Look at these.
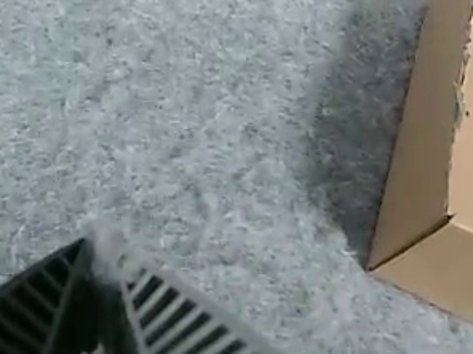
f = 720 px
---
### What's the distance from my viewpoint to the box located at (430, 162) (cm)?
25.1 cm

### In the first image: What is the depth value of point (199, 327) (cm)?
10.3 cm

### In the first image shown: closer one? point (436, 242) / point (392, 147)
point (436, 242)

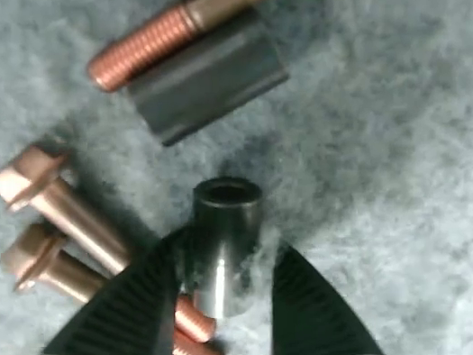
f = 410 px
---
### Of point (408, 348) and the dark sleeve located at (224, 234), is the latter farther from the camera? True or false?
false

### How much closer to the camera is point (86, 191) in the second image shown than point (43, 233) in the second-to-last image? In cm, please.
12.1 cm

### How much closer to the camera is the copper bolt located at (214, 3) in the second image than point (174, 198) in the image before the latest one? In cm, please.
16.9 cm

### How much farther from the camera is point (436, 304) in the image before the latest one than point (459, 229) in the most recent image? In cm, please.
15.4 cm

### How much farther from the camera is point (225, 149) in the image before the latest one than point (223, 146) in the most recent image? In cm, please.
16.6 cm

